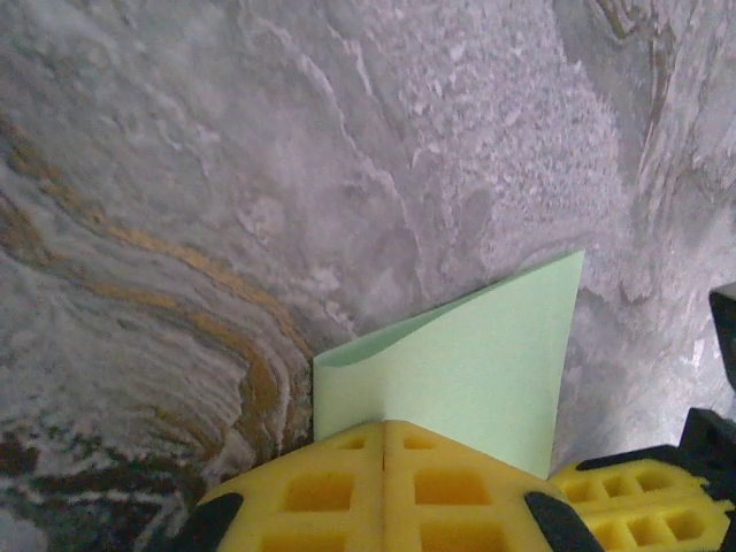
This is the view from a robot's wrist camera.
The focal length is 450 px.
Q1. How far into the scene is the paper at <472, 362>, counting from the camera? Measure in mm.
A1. about 110 mm

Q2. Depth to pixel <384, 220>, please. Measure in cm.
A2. about 8.1 cm

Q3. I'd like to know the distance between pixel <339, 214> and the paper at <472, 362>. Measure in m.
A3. about 0.056 m

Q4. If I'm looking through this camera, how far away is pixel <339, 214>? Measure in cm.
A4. about 7.4 cm

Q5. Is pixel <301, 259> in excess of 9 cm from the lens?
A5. no

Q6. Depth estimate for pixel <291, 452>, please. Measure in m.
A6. about 0.079 m

